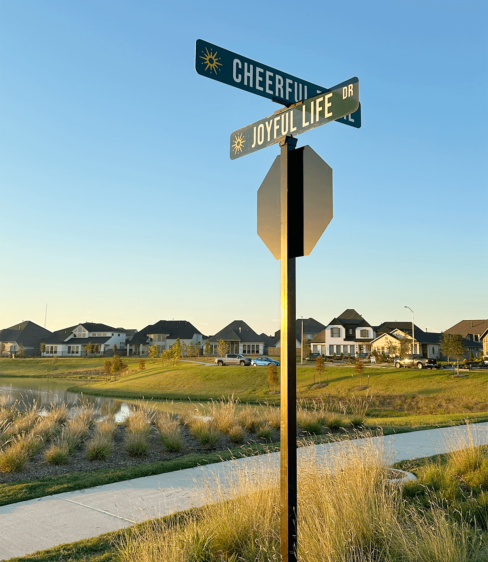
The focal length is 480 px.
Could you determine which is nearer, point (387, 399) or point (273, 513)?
point (273, 513)

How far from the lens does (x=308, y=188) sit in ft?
12.3

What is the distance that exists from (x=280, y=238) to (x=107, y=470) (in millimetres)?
6557

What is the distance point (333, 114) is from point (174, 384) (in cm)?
4351

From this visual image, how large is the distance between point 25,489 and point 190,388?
36.4 m

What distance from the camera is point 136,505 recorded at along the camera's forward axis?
6.25 m

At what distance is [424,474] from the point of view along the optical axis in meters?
7.07

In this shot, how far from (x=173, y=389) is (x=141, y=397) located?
24.0 ft

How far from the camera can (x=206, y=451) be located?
1020 cm

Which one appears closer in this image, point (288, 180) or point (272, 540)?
point (288, 180)

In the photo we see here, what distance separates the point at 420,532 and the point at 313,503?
101 cm

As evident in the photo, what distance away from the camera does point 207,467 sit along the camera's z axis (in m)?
8.38

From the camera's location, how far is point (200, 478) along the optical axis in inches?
297

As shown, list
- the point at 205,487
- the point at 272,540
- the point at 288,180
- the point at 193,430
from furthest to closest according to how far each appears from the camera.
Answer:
the point at 193,430, the point at 205,487, the point at 272,540, the point at 288,180

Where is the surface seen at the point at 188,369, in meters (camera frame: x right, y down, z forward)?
(-5.92, 9.44, 50.88)

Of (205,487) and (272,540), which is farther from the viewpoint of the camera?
(205,487)

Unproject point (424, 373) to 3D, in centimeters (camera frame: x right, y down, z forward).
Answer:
(1498, 769, 3981)

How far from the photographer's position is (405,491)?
6.41 metres

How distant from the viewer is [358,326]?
7881 centimetres

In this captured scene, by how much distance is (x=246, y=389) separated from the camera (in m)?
40.4

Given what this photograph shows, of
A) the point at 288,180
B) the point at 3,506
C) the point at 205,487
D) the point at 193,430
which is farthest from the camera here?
the point at 193,430

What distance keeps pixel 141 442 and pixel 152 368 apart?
49.7m

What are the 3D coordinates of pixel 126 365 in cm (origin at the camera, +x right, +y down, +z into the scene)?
(-1401, 998, 5688)
